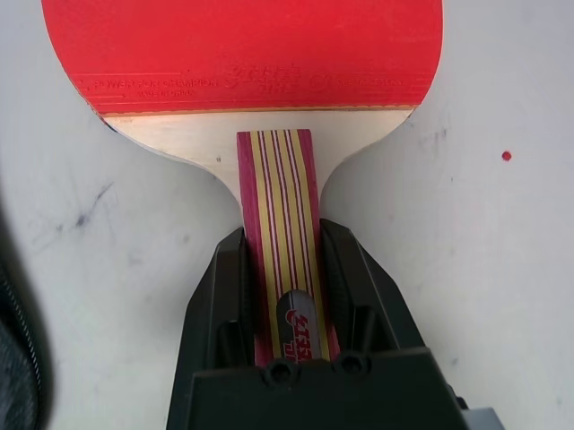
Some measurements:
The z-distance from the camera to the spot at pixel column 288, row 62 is 126 millimeters.
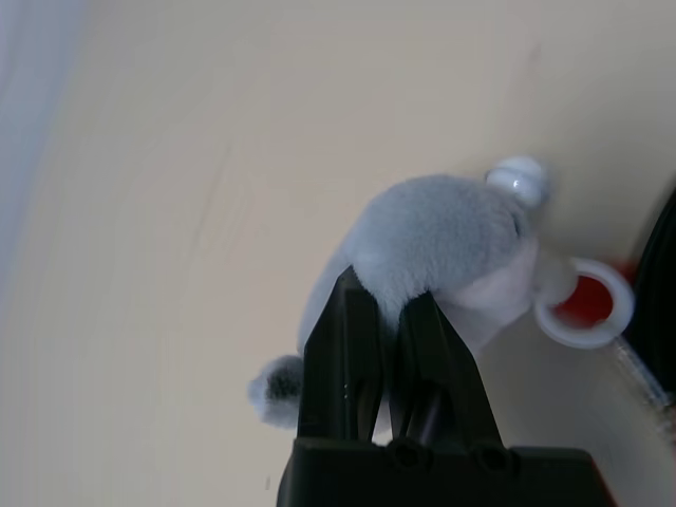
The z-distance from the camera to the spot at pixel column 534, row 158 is 183 millimeters.
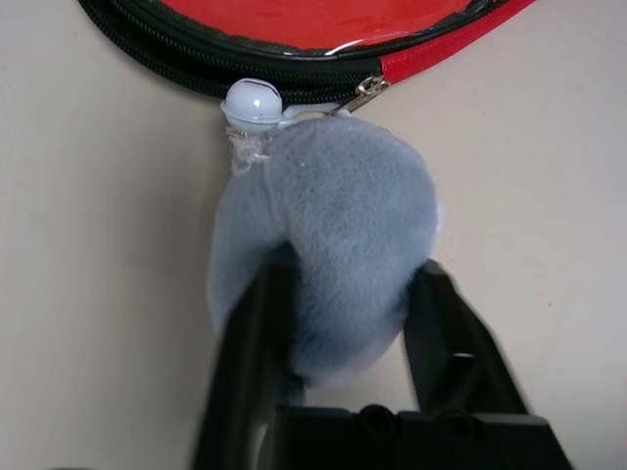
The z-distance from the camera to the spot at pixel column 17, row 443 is 177 millimeters.
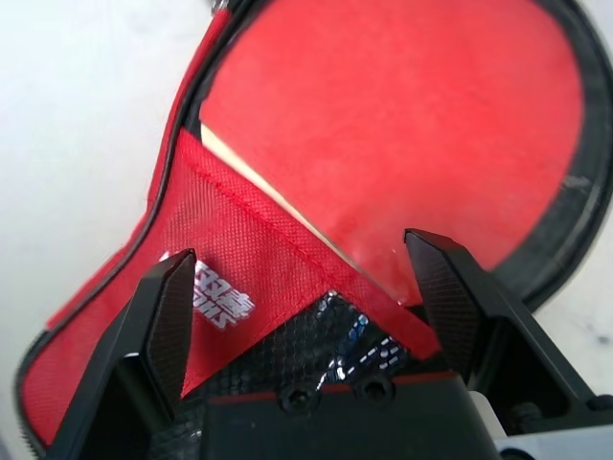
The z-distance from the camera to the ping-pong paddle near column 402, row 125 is 167 millimeters.
